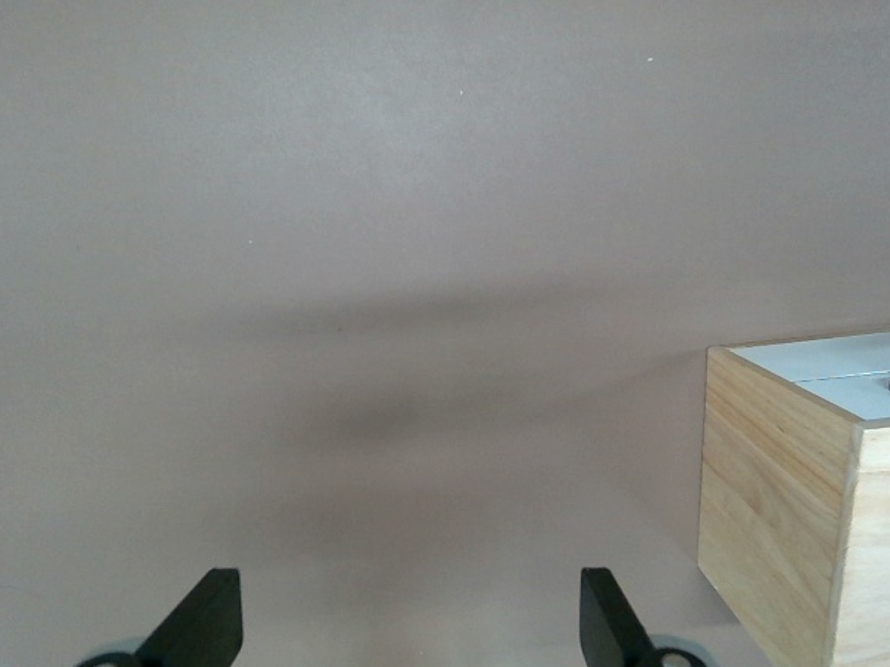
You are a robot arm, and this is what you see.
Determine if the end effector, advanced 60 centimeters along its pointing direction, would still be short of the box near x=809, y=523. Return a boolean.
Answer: False
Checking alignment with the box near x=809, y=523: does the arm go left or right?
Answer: Right, as far as I can tell.
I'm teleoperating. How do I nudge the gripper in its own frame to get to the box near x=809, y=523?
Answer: Shift 28.5 centimeters right, 8.4 centimeters down and 26.6 centimeters forward.
